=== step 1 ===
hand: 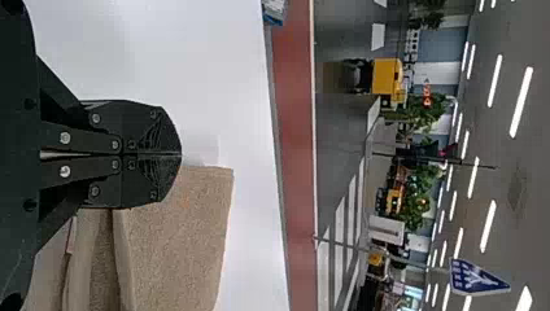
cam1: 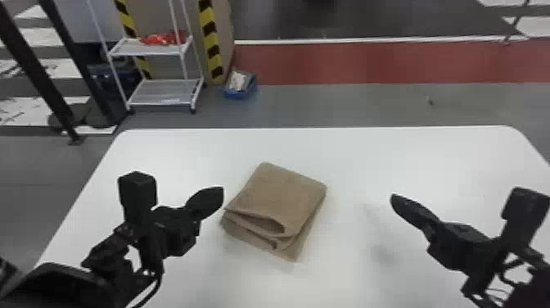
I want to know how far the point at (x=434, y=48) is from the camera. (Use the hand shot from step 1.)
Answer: ~12.62 m.
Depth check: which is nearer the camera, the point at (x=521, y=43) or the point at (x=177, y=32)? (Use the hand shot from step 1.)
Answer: The point at (x=177, y=32).
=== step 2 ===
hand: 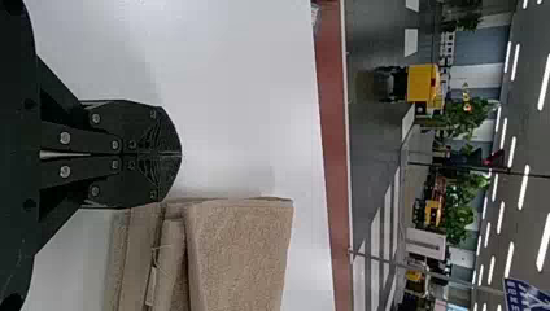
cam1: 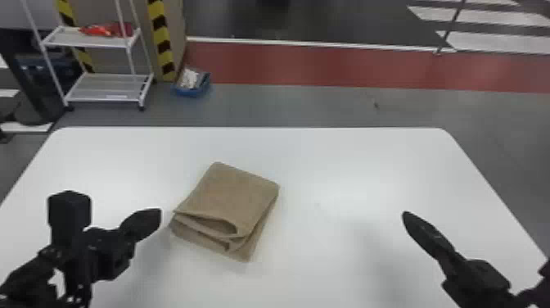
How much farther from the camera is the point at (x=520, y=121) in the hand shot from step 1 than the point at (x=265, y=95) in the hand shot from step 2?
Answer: 4.62 m.
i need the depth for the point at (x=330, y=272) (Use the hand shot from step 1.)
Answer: ~4.63 m.
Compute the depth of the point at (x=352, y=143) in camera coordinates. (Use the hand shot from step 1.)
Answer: ~5.19 m.
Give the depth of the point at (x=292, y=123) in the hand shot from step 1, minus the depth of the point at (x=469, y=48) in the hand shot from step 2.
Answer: -9.22 m.
